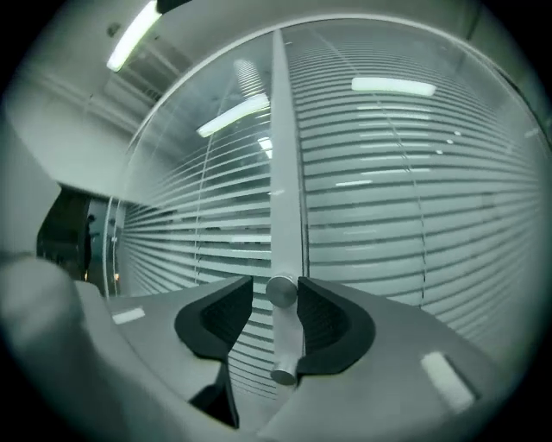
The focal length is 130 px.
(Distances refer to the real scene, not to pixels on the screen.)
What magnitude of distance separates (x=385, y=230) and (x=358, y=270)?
0.05 metres

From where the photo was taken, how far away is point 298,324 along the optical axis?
0.12 m

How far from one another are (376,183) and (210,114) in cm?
44.5

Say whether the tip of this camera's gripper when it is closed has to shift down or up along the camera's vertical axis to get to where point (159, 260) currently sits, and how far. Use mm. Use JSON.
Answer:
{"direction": "down", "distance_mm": 58}

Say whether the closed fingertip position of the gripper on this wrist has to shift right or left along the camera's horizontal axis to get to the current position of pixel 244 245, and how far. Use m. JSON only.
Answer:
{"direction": "left", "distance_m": 0.039}

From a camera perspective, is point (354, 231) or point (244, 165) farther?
point (244, 165)

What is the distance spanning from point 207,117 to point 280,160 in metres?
0.34

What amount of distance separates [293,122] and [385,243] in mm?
195

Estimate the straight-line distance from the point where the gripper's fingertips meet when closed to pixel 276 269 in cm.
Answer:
3.2

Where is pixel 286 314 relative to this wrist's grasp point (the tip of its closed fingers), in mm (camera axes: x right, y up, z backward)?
(18, -51, -16)

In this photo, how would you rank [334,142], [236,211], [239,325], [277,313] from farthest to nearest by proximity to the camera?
[236,211], [334,142], [277,313], [239,325]

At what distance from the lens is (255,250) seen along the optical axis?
17.5 centimetres

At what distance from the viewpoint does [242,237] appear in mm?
186

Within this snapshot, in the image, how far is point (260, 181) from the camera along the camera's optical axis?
194mm

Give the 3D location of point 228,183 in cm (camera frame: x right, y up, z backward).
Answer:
(-8.3, 6.1, -21.5)

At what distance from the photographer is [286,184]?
0.485 ft

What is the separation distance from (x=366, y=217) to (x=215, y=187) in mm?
241

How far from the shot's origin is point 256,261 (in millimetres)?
172

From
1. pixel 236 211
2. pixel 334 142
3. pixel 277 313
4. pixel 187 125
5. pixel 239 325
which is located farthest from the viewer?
pixel 187 125

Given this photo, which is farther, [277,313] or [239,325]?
[277,313]

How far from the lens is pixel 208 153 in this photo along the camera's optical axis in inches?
10.07

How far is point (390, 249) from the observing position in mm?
115

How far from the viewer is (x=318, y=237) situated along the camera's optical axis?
142 millimetres

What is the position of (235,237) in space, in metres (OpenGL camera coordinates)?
(-0.063, -0.029, -0.190)

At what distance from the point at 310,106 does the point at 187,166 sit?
306mm

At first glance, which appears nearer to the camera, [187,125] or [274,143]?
[274,143]

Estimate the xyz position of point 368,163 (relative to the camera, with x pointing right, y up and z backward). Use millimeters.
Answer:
(115, 69, -137)
